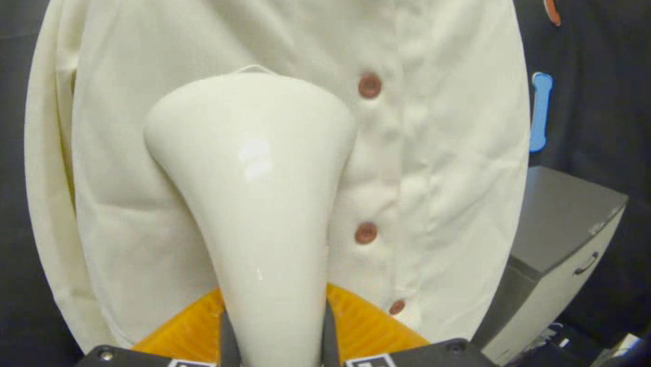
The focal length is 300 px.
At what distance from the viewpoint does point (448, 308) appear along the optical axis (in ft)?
0.82

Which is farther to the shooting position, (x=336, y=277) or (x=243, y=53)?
(x=336, y=277)

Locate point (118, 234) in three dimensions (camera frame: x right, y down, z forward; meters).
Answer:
(-0.122, 0.038, 0.150)

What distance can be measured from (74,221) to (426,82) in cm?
26.6

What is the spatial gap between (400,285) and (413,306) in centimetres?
3.3

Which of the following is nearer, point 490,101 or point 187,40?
point 187,40

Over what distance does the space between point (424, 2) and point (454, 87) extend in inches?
2.91

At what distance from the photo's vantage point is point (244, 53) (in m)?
0.15

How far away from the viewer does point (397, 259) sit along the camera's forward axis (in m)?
0.21

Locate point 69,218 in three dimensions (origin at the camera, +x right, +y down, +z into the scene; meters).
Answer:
(-0.172, 0.033, 0.153)

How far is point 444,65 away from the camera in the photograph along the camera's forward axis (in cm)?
18.8

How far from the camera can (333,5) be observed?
0.15 m

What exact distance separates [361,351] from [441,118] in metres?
0.17

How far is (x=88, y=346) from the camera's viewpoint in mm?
173

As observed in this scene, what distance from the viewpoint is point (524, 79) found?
229 mm

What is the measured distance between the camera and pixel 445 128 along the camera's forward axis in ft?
0.65

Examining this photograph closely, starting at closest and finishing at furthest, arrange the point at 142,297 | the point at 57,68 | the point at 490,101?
the point at 57,68
the point at 142,297
the point at 490,101
